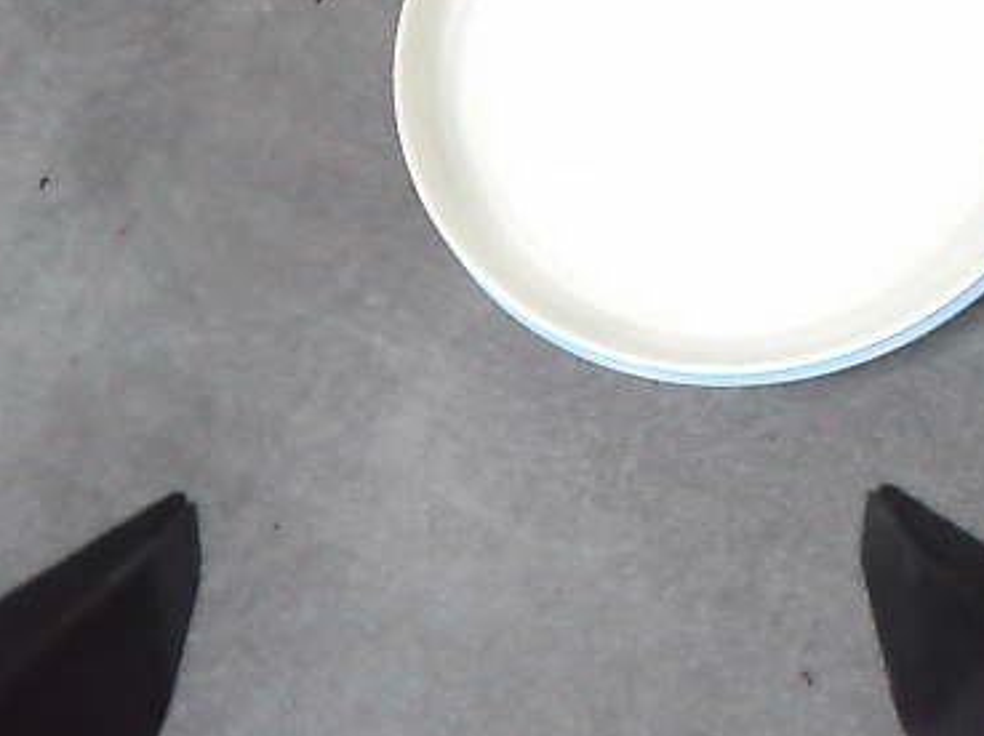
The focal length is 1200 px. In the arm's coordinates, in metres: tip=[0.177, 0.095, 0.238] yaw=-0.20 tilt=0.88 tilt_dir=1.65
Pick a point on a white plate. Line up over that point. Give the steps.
White plate: at (750, 25)
Going straight down, the gripper lands at: (796, 724)
Gap right in the image: about 0.006 m (measured in the arm's xy plane; from this camera angle, the point appears left of the landing spot)
Gap up in the image: about 0.208 m
Image right, in the arm's axes = (cos(yaw), sin(yaw)) = (cos(-0.20), sin(-0.20)) = (0.980, -0.199)
Image up, in the arm's axes = (-sin(yaw), cos(yaw)) = (0.199, 0.980)
Move = gap right * image right + gap up * image up = 0.006 * (0.980, -0.199) + 0.208 * (0.199, 0.980) = (0.047, 0.203) m
New position = tip + move = (0.177, 0.095) + (0.047, 0.203) = (0.224, 0.298) m
Distance to move = sqrt(0.047^2 + 0.203^2) = 0.208 m
Already lined up (within 0.02 m)? 0.208 >= 0.02, so no
